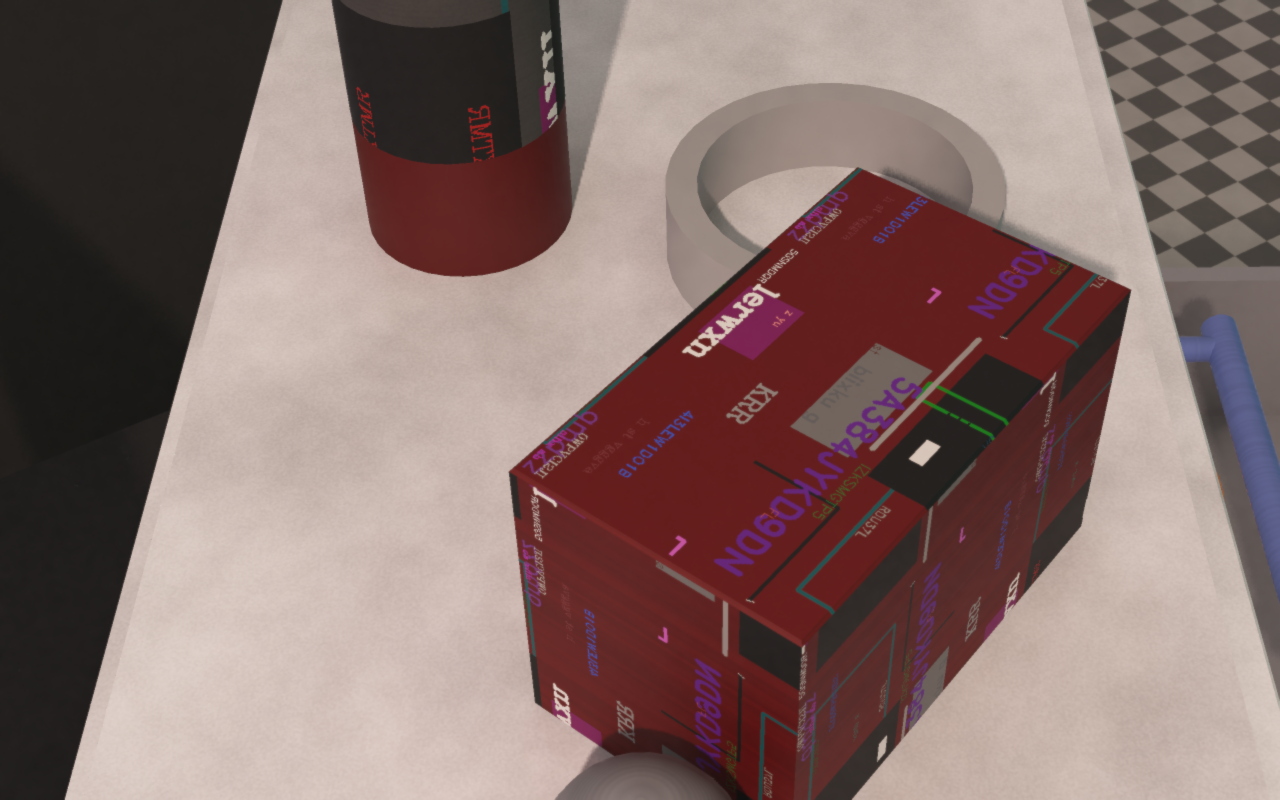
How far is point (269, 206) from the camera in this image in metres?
0.55

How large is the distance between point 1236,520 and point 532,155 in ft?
1.18

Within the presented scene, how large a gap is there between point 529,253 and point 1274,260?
202.5 centimetres

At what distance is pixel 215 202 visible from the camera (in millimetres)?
1140

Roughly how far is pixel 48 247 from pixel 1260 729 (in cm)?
84.8

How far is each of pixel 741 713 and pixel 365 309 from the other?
0.20m

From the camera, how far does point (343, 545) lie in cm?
45.7

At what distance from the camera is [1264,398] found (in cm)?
75.8

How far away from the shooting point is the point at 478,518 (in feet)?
1.52

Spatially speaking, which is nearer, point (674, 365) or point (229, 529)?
point (674, 365)

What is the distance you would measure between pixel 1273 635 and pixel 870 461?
0.38m

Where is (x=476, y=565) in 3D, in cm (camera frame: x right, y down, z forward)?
(-4.0, 4.0, 45.1)

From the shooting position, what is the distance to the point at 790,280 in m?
0.40

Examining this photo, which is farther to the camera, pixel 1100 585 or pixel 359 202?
pixel 359 202

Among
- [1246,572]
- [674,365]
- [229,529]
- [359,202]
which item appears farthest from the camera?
[1246,572]

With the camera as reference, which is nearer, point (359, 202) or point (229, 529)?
point (229, 529)

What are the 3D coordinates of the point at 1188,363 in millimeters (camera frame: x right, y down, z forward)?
(219, -15, 744)

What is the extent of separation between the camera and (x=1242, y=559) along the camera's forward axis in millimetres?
711

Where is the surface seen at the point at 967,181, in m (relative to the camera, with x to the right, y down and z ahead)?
(0.091, -0.061, 0.520)

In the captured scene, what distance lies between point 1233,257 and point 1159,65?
0.42 metres

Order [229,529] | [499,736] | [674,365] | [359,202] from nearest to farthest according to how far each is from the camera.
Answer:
[674,365] → [499,736] → [229,529] → [359,202]

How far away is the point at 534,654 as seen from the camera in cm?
40.7

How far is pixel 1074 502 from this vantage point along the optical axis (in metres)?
0.44
